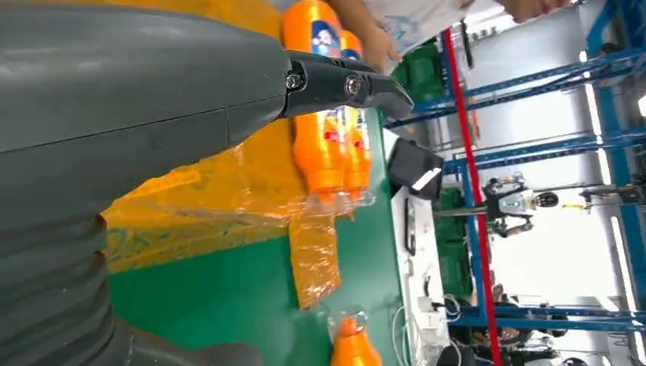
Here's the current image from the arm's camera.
Where along the depth axis is the point at 279,23, counting from the camera?
(A) 47.1 cm
(B) 353.6 cm
(C) 92.3 cm
(D) 180.6 cm
Answer:
A
Which is farther from the spot the photo was taken from, the point at 145,324 or the point at 280,27?
(A) the point at 280,27
(B) the point at 145,324
Answer:
A
The point at 114,246 — depth?
(A) 14.9 cm
(B) 23.5 cm
Answer:
B
How far from the camera would you say the point at 174,336 is?
(A) 26.8 cm
(B) 44.7 cm
Answer:
A
How far does the point at 113,219 lie from the point of view of this shot?
(A) 86.7 cm
(B) 23.7 cm
(C) 45.4 cm
Answer:
B
Measure the point at 145,324 to the point at 280,27, straight line.
(A) 71.0 cm
(B) 40.9 cm
Answer:
B
